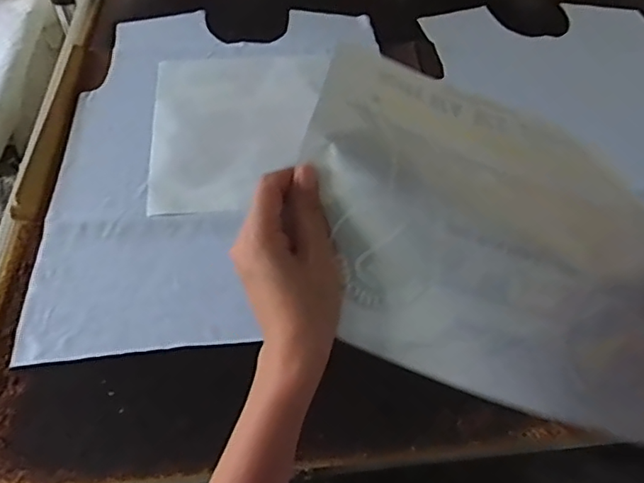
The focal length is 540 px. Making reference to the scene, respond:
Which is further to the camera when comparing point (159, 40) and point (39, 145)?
point (159, 40)

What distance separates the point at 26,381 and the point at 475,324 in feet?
1.623

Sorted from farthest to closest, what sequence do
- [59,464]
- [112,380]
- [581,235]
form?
[112,380] → [59,464] → [581,235]

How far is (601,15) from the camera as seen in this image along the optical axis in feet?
3.626

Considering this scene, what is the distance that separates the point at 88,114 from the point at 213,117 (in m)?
0.196

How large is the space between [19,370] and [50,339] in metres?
0.043

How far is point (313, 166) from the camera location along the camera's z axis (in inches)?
13.89

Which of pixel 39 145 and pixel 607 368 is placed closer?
pixel 607 368

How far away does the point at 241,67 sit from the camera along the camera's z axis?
977 millimetres

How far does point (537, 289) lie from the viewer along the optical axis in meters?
0.351

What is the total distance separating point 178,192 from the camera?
0.769m

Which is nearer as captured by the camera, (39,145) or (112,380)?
(112,380)

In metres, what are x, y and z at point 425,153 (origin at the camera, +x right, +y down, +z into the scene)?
(0.077, -0.065, 0.400)

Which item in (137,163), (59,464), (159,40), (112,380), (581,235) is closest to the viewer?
(581,235)

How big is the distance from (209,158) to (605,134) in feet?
2.693

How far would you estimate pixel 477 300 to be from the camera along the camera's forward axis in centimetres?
34.7

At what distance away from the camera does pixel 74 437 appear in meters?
0.555

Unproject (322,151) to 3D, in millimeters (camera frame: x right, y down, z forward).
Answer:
(1, -58, 353)

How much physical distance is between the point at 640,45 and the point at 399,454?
0.959 meters

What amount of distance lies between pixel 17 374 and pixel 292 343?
1.358 ft

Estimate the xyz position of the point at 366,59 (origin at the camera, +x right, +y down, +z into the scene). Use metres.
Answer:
(0.041, -0.168, 0.501)

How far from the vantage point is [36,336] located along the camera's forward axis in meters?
0.621

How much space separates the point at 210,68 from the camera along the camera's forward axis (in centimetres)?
95.7
